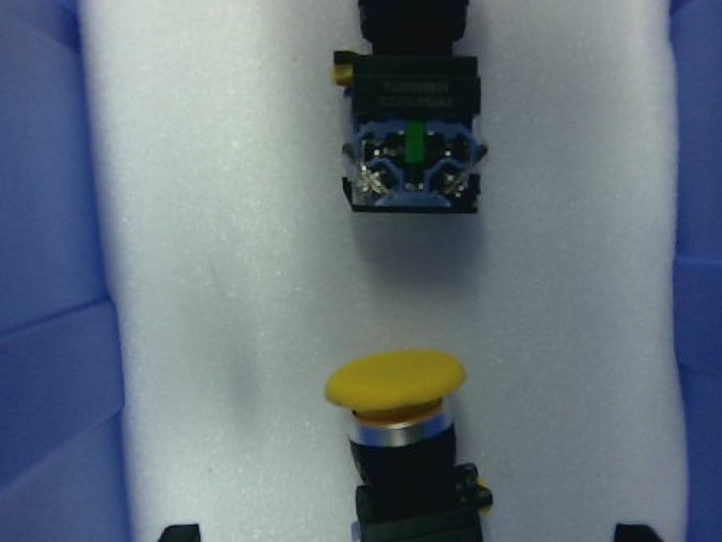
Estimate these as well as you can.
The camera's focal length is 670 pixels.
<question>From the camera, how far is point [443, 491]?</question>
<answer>Its depth is about 180 mm.</answer>
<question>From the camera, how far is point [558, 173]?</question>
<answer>Its depth is about 203 mm.</answer>
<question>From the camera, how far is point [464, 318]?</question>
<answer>Its depth is about 205 mm.</answer>
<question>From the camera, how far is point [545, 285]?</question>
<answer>Its depth is about 206 mm.</answer>
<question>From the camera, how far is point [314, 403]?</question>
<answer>Its depth is about 205 mm.</answer>
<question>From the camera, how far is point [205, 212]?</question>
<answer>Its depth is about 200 mm.</answer>
